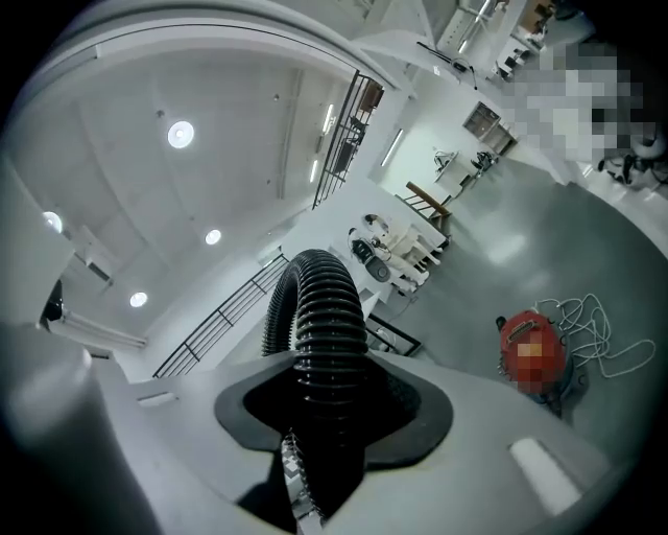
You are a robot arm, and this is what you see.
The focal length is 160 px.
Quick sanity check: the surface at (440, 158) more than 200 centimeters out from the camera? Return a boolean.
true
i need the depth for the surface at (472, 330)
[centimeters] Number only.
102.7
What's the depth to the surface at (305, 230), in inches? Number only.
171.8
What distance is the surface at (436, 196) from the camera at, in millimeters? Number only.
4149
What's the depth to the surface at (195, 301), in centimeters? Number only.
436.0
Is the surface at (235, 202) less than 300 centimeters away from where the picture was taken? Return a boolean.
false
